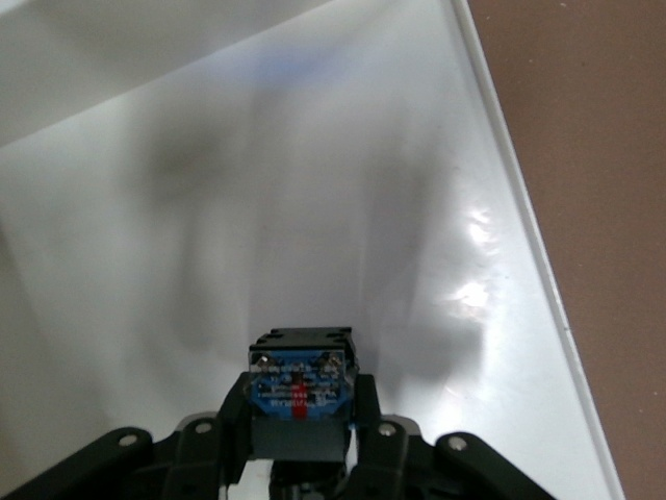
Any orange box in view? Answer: no
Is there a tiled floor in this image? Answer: no
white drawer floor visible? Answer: yes
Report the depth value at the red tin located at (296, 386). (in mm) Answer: The camera can't see the red tin from here.
